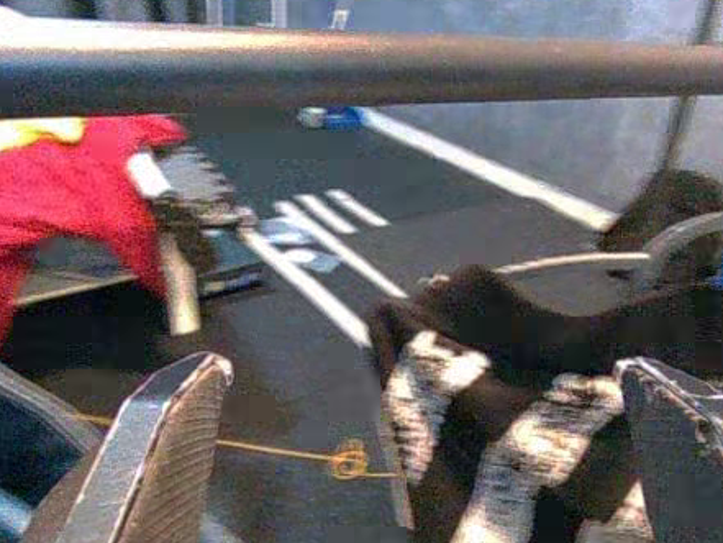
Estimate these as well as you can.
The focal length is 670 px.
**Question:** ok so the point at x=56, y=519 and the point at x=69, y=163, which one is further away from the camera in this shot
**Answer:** the point at x=69, y=163

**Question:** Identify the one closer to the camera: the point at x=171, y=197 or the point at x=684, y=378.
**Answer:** the point at x=684, y=378

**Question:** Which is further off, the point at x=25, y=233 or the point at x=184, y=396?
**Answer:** the point at x=25, y=233

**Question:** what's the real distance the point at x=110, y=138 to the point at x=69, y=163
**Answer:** ~87 millimeters

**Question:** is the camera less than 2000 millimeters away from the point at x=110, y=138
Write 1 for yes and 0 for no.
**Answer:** 1

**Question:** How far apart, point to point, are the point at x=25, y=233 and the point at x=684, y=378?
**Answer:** ~1102 millimeters

